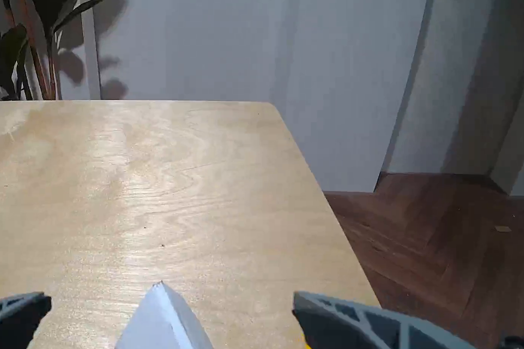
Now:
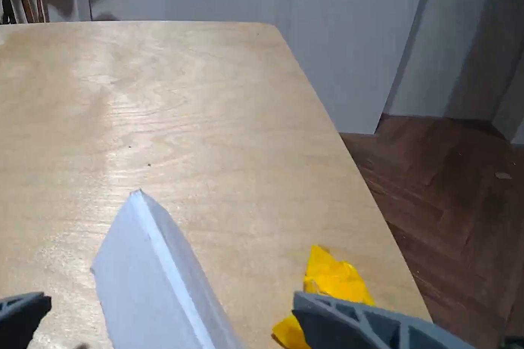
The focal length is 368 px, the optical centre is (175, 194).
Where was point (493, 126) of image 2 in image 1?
[491, 179]
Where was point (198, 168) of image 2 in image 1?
[207, 248]
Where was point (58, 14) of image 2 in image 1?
[69, 81]
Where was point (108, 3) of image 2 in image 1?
[115, 70]
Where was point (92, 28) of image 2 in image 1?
[105, 107]
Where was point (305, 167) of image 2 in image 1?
[303, 247]
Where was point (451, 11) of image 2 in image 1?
[443, 71]
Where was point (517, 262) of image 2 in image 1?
[519, 314]
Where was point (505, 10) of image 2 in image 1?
[496, 67]
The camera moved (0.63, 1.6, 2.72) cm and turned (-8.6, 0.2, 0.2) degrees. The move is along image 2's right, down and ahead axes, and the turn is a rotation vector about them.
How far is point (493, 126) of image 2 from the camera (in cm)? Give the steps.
Match in image 1: (491, 179)
Lens distortion: too large to triangulate
Estimated depth ≈ 173.7 cm
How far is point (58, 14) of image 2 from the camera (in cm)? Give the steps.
Match in image 1: (69, 81)
Lens distortion: too large to triangulate
Estimated depth ≈ 133.8 cm
